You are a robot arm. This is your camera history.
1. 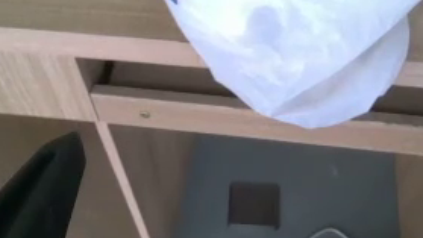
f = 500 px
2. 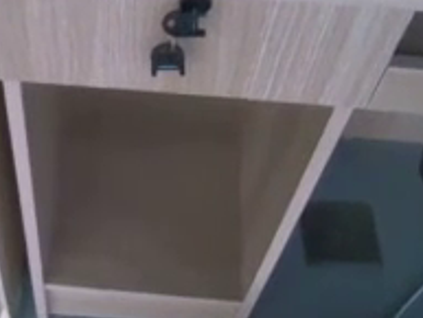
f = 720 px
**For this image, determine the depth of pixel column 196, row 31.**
19.5 inches or so.

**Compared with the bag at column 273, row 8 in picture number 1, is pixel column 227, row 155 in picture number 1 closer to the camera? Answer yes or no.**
No.

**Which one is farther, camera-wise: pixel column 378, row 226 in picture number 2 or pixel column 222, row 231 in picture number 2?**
Pixel column 378, row 226 in picture number 2 is the farther one.

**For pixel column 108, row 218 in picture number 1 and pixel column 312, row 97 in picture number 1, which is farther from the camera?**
The more distant is pixel column 108, row 218 in picture number 1.

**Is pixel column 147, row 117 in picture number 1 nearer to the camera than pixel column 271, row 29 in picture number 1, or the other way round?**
Pixel column 271, row 29 in picture number 1, I think.

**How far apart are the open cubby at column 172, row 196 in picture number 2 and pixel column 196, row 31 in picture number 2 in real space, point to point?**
My estimate is 22.2 inches.

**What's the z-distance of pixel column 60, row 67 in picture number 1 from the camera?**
I'd estimate 19.8 inches.

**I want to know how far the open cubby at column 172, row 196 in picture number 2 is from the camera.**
Depth: 41.0 inches.

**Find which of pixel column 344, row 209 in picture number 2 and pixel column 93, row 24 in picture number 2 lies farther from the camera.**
Pixel column 344, row 209 in picture number 2 is further.

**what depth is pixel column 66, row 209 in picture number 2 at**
I'd estimate 39.3 inches.

